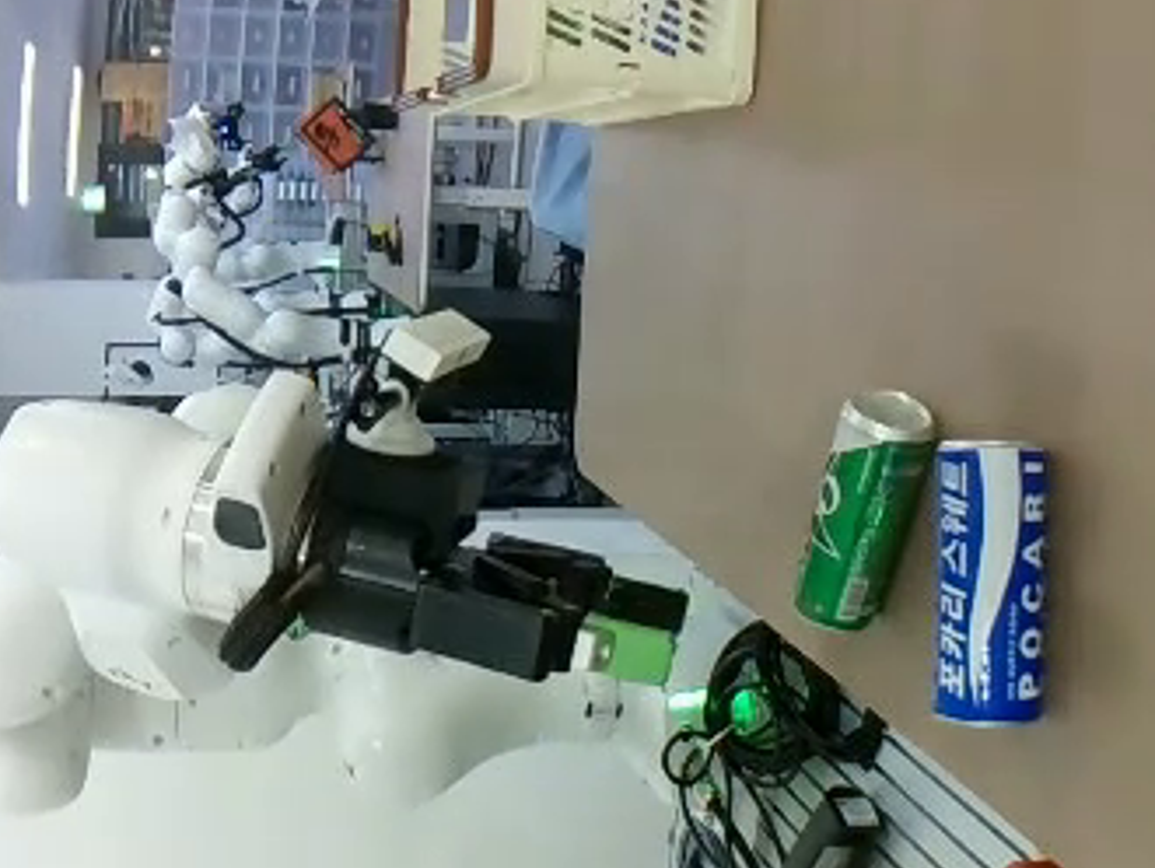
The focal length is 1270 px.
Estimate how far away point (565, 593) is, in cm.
53.2
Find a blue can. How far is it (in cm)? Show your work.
Pixel: (988, 481)
Edge pixels: (992, 442), (992, 726)
Apparent size = 726 - 442 = 284 px
True size ≈ 13.1 cm
Distance from the camera = focal length * true size / apparent size = 1270 * 13.1 / 284 = 58.6 cm
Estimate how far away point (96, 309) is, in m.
5.406
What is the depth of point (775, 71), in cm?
83.3
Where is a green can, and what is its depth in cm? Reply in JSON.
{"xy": [887, 435], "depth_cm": 65.7}
